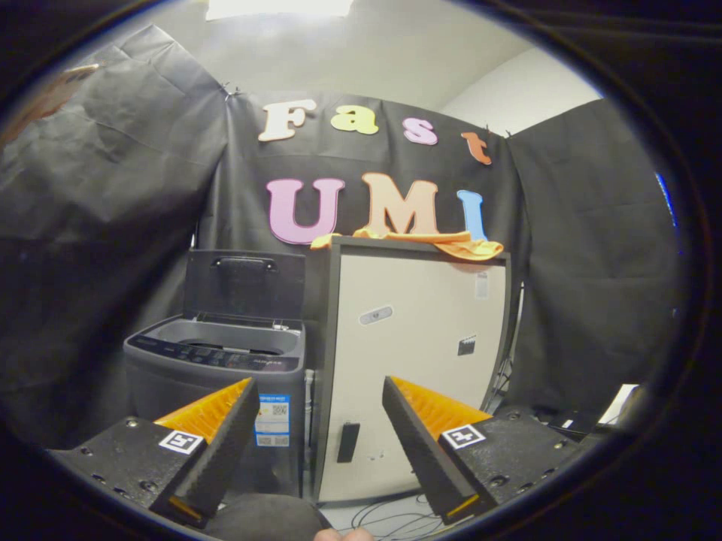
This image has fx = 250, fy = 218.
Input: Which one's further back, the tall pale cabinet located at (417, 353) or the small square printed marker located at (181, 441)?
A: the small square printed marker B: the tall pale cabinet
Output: B
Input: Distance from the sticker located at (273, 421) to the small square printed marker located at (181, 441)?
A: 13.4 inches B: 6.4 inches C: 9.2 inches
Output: A
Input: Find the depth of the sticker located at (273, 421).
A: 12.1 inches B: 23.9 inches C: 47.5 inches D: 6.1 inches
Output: A
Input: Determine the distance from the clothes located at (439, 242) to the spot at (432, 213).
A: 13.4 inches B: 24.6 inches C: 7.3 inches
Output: B
